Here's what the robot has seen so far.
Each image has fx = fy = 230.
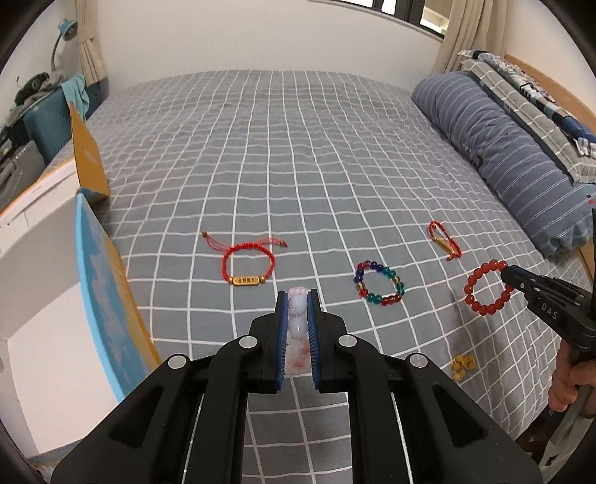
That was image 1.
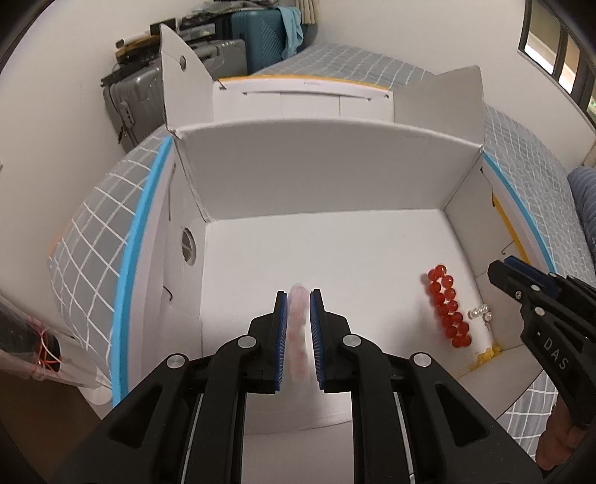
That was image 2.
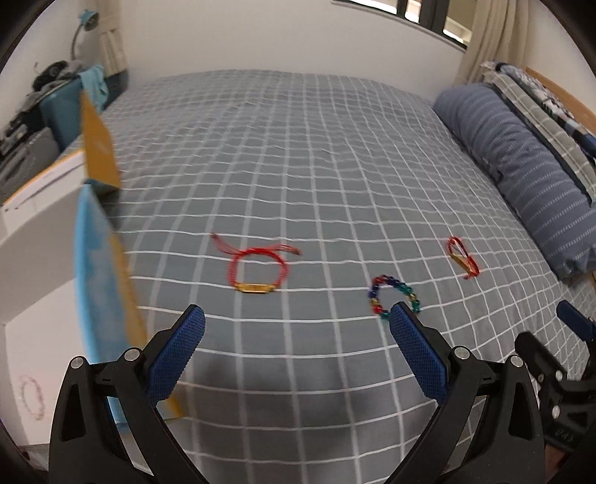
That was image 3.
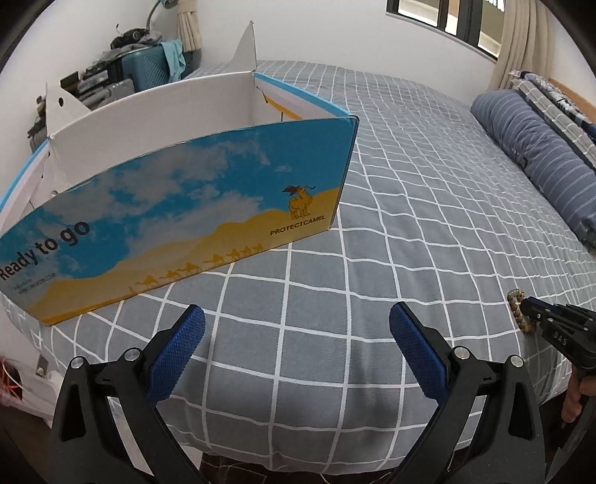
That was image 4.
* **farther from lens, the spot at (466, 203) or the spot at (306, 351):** The spot at (466, 203)
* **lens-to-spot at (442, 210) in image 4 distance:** 25.8 centimeters
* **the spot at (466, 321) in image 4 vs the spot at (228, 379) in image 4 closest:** The spot at (228, 379) in image 4
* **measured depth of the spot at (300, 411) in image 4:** 12.4 centimeters
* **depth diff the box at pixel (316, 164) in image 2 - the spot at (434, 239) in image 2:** -5.6 centimeters
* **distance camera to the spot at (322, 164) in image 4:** 15.9 centimeters
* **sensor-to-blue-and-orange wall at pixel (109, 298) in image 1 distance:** 14.2 centimeters
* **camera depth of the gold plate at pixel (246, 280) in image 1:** 25.1 centimeters
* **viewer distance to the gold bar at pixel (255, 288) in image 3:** 23.8 centimeters
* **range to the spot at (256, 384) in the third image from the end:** 6.3 centimeters
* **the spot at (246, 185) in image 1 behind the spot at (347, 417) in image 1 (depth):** 20.0 centimeters
